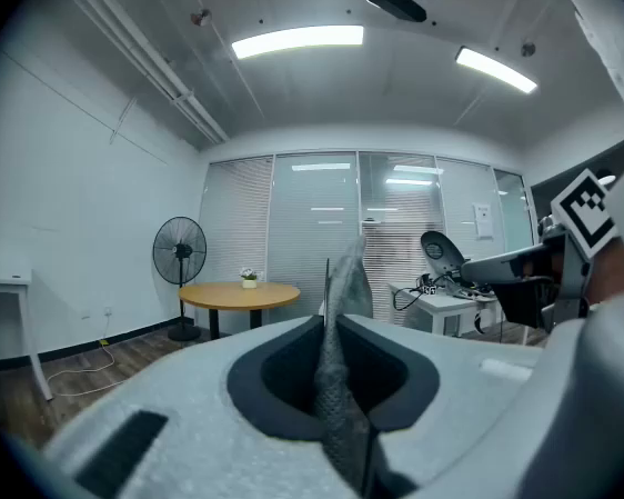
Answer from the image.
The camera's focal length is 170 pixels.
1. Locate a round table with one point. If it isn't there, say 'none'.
[239, 293]
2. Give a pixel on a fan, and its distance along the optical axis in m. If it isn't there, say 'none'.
[179, 250], 1.7 m
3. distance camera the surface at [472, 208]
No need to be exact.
Depth: 1.7 m.
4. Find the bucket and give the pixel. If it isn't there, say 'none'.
none
